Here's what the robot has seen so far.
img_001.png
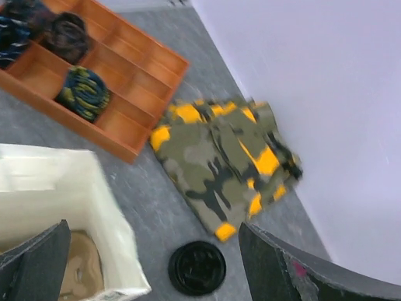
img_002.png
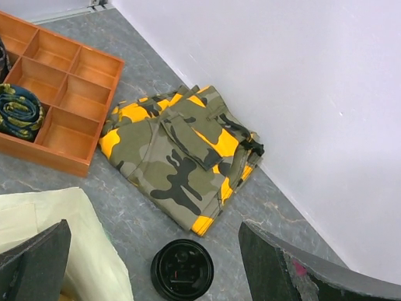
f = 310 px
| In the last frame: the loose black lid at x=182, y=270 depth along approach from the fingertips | 125 mm |
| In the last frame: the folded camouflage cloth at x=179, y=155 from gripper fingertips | 423 mm |
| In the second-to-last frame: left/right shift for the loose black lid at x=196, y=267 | 69 mm right |
